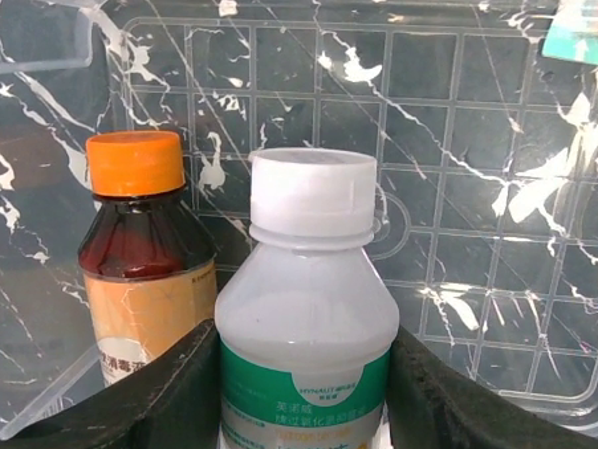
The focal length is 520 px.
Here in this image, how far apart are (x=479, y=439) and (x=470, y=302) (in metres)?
0.133

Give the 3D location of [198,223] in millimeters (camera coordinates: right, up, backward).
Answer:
(-34, 0, -179)

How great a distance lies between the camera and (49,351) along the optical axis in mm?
229

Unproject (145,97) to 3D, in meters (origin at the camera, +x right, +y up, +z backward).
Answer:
(-0.054, 0.044, -0.187)

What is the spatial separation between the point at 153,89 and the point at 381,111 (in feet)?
0.259

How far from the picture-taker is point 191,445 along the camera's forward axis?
100 millimetres

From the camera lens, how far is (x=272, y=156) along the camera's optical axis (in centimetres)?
11.9

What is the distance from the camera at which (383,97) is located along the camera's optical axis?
174 millimetres

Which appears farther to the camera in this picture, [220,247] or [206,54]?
[220,247]

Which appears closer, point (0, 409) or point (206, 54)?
point (206, 54)

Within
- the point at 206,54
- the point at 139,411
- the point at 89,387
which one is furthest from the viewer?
the point at 89,387

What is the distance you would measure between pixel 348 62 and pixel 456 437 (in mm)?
132

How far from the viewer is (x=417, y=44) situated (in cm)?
16.8

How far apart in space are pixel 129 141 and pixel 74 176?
5.4 cm

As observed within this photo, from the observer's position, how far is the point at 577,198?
17.4 cm

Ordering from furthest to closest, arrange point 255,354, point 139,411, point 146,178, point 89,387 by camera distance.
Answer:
point 89,387 → point 146,178 → point 255,354 → point 139,411

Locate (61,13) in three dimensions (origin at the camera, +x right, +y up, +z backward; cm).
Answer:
(-8.0, 7.1, -18.2)

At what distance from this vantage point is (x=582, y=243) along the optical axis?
178 mm

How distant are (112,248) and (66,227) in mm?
59

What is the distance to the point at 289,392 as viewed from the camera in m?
0.113

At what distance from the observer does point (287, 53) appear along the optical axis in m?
0.175
